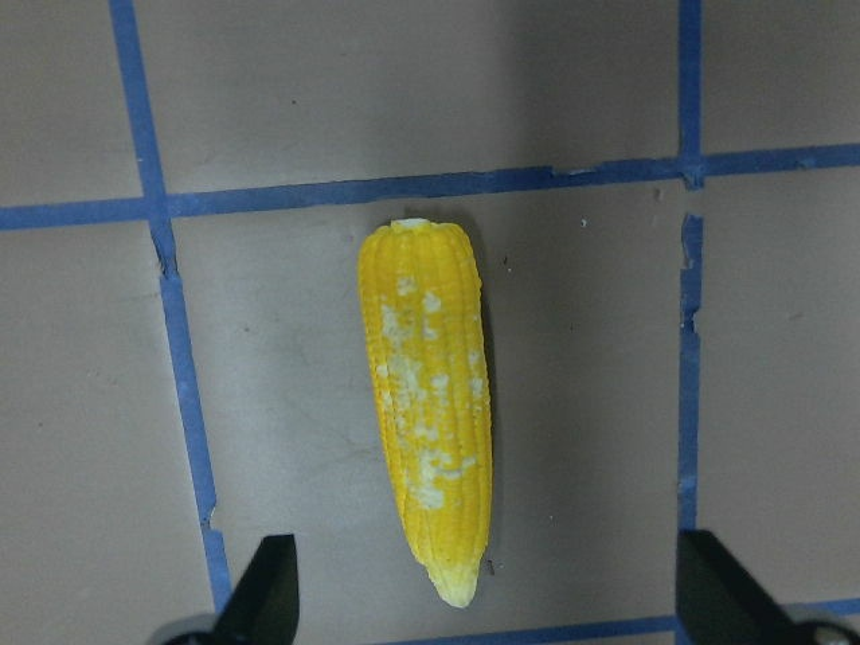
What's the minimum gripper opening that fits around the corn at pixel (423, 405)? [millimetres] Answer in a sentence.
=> The width across the corn at pixel (423, 405) works out to 47 mm.
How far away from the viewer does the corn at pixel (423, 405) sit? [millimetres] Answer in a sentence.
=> The estimated depth of the corn at pixel (423, 405) from the camera is 247 mm.
